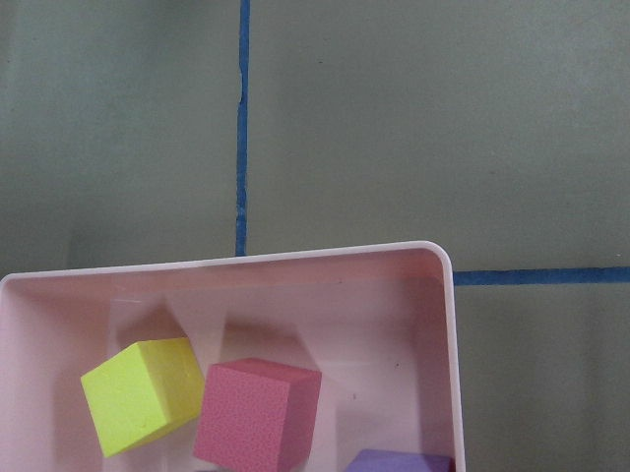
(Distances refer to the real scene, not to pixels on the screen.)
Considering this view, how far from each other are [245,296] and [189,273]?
2.73 inches

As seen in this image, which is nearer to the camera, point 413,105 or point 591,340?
point 591,340

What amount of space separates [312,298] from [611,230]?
0.693 ft

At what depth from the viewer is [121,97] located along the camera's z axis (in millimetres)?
461

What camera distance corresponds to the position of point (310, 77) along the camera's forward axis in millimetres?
389

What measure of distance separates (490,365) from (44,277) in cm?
32.1

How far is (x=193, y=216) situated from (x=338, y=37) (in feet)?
0.656

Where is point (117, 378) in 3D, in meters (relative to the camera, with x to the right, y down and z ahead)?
(-0.146, 0.106, 0.335)

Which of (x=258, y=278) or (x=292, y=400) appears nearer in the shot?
(x=292, y=400)

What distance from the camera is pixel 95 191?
17.87 inches

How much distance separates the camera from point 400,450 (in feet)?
1.041

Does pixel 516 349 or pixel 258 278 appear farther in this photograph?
pixel 258 278

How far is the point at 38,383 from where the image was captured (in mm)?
358

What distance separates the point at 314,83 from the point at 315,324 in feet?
0.663

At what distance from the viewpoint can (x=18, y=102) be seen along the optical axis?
515 mm

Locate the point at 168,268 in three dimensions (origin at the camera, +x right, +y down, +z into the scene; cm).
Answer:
(-9.7, 2.3, 29.8)

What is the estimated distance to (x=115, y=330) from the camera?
0.417 meters

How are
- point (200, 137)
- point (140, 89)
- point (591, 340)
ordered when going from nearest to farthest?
point (591, 340)
point (200, 137)
point (140, 89)

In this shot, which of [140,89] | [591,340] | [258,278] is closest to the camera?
[591,340]

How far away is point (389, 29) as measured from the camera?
0.371 m

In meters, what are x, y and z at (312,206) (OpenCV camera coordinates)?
(-0.003, -0.022, 0.371)

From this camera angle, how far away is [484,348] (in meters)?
0.311

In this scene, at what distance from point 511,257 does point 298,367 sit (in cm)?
17.6
